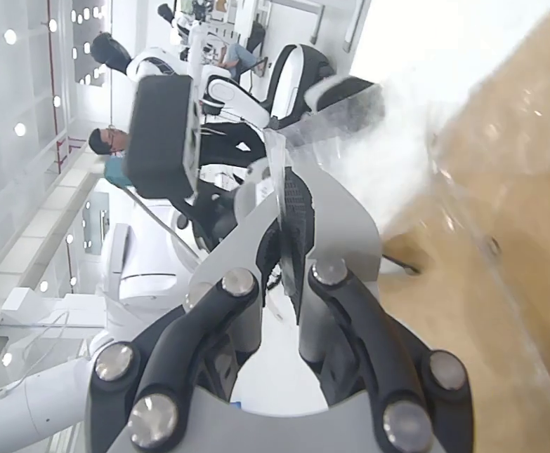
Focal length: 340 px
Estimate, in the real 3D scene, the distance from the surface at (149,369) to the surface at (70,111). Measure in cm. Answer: 786.1 cm
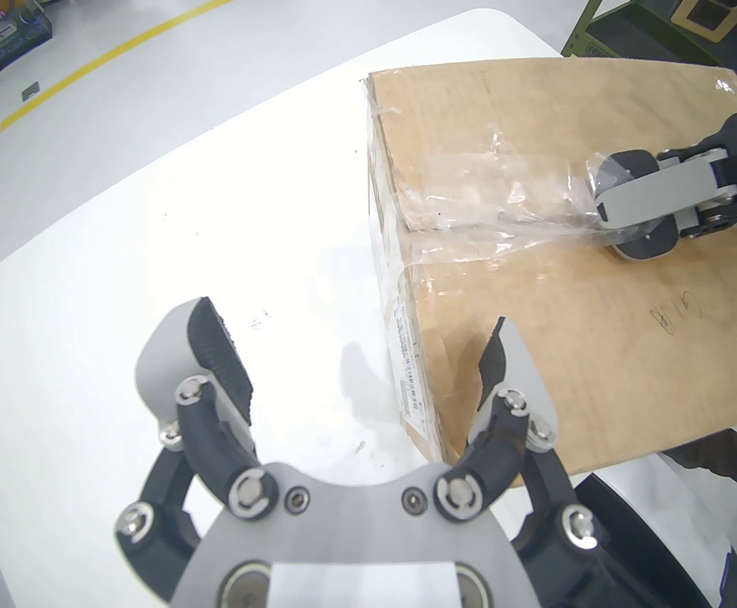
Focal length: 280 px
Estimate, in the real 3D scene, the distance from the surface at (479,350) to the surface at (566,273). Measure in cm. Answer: 6.3 cm
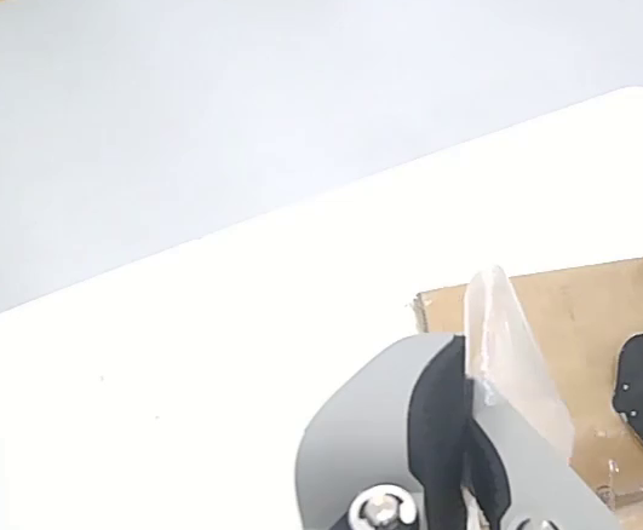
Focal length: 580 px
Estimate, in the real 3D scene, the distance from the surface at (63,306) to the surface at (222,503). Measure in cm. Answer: 21.0 cm
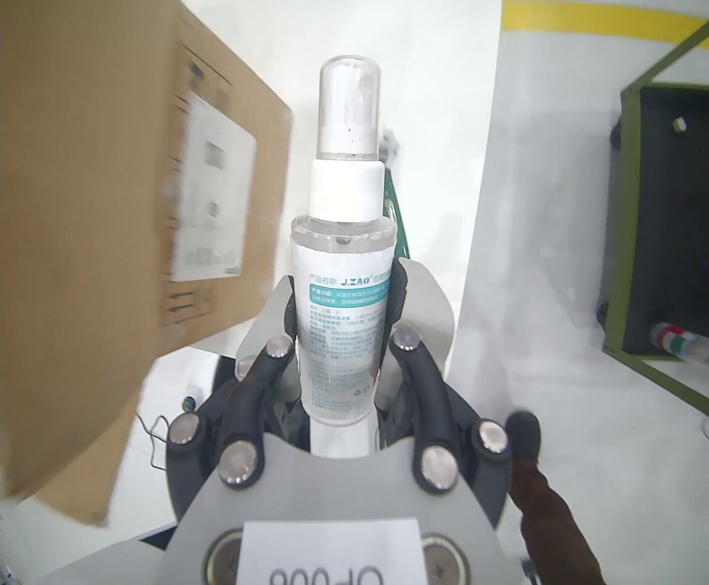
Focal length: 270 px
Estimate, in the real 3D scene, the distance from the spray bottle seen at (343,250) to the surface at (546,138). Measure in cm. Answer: 94.3 cm
